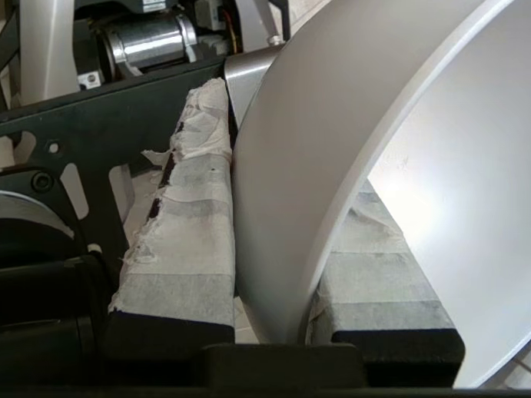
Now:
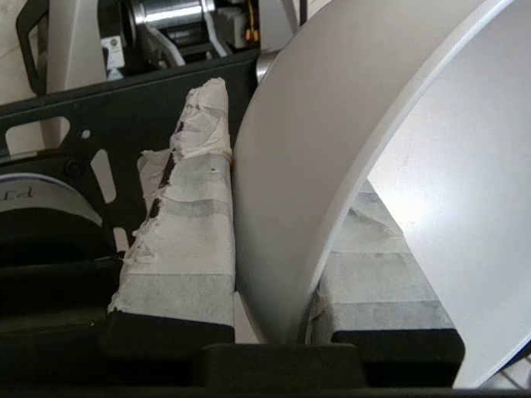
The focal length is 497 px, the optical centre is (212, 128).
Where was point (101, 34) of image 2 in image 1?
[77, 69]
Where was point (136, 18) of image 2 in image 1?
[114, 51]
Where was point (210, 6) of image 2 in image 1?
[190, 35]
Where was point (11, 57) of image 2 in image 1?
out of view
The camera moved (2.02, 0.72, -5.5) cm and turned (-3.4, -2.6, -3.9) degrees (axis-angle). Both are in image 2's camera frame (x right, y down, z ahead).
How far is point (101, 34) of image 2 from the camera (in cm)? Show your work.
Match in image 1: (77, 69)
Lens distortion: small
With the camera's turn undone = (77, 69) rotated by (3.4, 2.6, 3.9) degrees = (105, 31)
Shift in x = 105 - 101 = 4 px, too small to triangulate
Depth by eye ~ 92.1 cm
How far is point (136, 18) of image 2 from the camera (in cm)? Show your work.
Match in image 1: (114, 51)
Lens distortion: small
With the camera's turn undone = (114, 51) rotated by (3.4, 2.6, 3.9) degrees = (143, 15)
Shift in x = 143 - 136 = 7 px, too small to triangulate
Depth by eye ~ 92.3 cm
